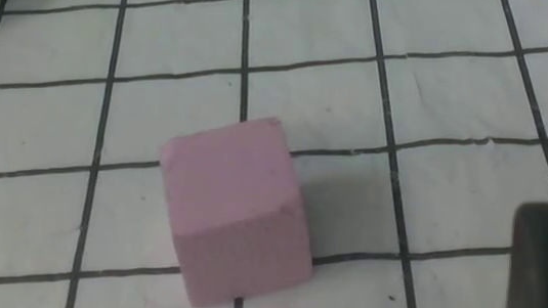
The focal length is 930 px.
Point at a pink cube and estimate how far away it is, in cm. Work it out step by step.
Position in the image: (225, 167)
Opposite edges: (216, 129), (255, 294)
Apparent size = √((255 - 216)² + (294 - 129)²) = 170 px
Physical size ≈ 4.7 cm
Depth = focal length × physical size / apparent size = 930 × 4.7 / 170 = 25.7 cm
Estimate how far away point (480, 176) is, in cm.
28.6
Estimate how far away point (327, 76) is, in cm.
32.3
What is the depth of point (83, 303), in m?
0.266
